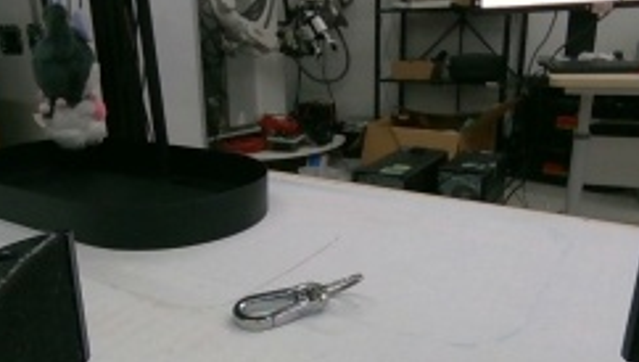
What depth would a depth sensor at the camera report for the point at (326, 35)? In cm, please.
311cm
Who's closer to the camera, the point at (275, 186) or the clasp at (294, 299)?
The clasp at (294, 299)
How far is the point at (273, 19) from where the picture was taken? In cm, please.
311cm
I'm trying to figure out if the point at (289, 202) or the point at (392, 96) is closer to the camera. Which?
The point at (289, 202)
